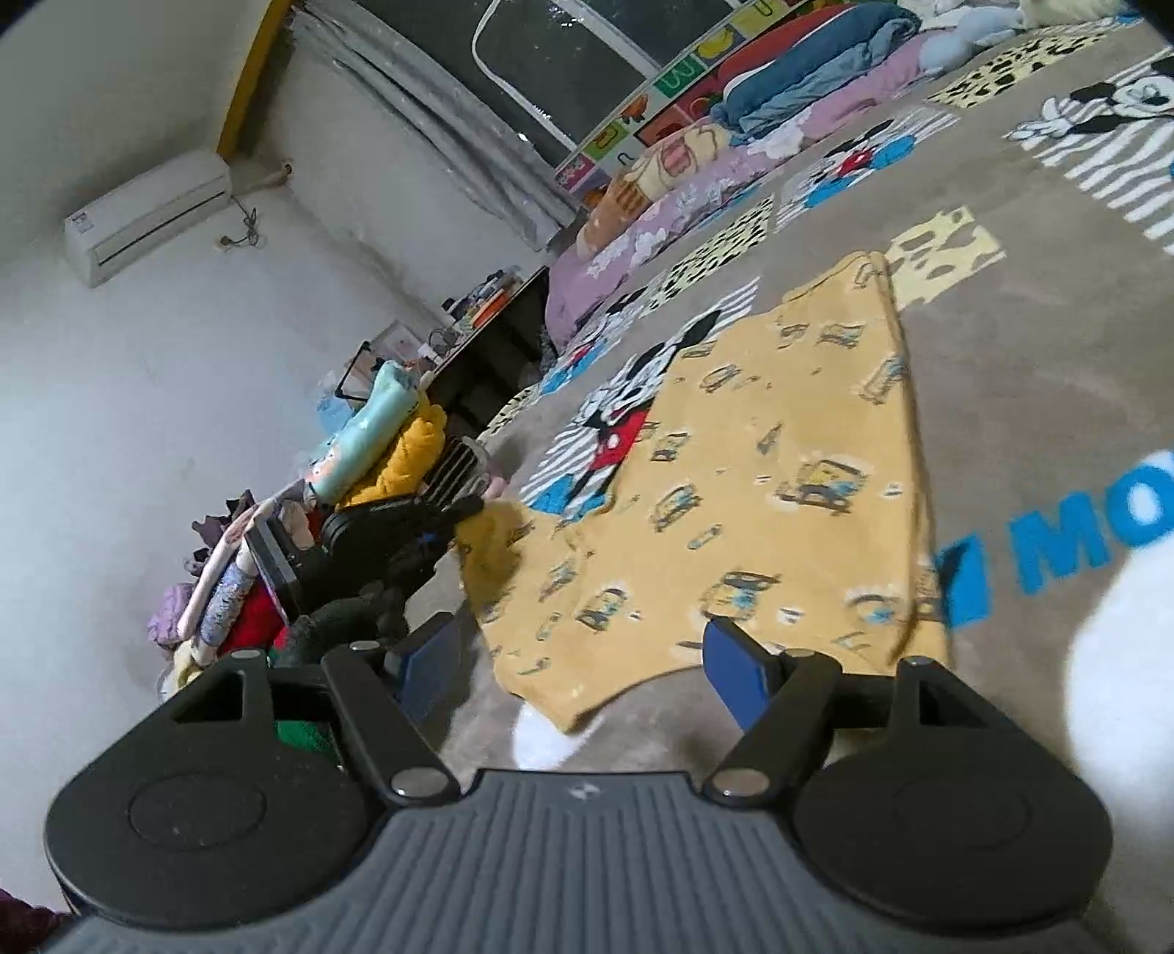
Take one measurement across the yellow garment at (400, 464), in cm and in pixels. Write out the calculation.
Real size: about 5.8 cm
Edge pixels: (385, 453), (422, 480)
Apparent size = sqrt((422 - 385)^2 + (480 - 453)^2) = 46 px
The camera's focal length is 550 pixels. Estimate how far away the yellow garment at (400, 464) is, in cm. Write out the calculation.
Depth = focal length * real size / apparent size = 550 * 5.8 / 46 = 69.3 cm
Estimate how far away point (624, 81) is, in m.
1.45
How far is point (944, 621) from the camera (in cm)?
14.2
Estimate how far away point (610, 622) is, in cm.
28.1
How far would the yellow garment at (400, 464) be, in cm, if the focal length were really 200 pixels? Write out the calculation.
Depth = focal length * real size / apparent size = 200 * 5.8 / 46 = 25.2 cm
